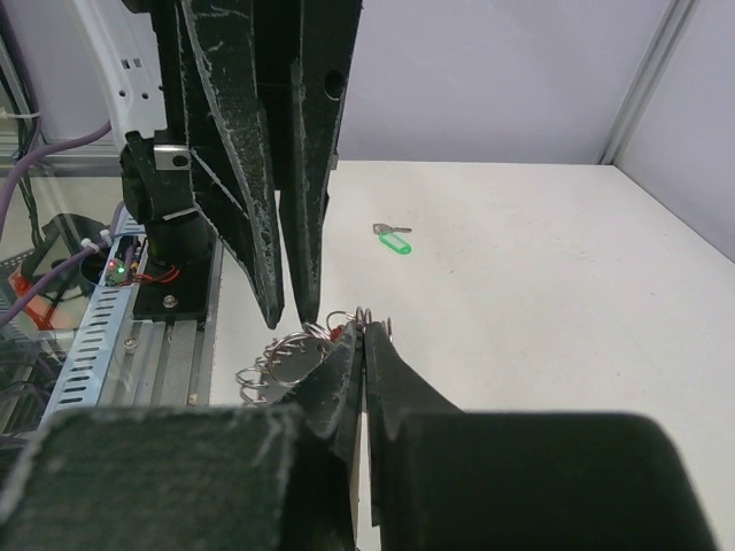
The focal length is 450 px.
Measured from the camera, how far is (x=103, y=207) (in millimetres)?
705

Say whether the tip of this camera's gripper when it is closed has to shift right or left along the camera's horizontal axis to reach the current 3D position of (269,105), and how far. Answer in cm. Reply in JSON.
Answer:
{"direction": "left", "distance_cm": 3.5}

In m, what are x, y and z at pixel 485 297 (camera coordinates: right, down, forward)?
(0.134, 0.022, 0.518)

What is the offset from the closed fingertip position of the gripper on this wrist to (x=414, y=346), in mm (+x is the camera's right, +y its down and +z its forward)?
(46, 50, 302)

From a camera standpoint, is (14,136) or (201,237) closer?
(201,237)

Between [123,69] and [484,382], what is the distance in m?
0.430

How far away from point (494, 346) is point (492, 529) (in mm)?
453

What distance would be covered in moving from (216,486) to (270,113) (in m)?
0.155

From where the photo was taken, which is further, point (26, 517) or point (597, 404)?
point (597, 404)

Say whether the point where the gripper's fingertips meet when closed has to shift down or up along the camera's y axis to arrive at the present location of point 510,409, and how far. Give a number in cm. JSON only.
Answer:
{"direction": "down", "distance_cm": 10.1}

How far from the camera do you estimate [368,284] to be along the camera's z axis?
0.514 m

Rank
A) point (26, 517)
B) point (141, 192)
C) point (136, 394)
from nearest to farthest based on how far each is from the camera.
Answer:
point (26, 517) → point (136, 394) → point (141, 192)

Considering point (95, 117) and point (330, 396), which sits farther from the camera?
point (95, 117)

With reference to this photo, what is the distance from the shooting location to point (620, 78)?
31.54 inches

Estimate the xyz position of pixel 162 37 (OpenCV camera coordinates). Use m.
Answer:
(-0.074, -0.087, 0.159)

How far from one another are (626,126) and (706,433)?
636 millimetres

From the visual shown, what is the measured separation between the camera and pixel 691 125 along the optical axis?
2.346 feet

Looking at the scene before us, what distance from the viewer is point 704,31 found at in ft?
2.282

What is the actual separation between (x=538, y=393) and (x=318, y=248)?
34.4cm

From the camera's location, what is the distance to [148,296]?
1.500 ft

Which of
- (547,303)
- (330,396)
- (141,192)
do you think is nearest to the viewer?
(330,396)

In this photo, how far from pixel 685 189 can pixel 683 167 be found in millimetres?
39

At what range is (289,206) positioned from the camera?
0.561ft

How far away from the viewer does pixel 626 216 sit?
0.701 metres

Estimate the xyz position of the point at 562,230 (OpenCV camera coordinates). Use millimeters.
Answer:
(281, -71, 649)

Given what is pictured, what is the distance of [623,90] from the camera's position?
32.11 inches

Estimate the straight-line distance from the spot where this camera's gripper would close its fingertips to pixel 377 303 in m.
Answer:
0.343
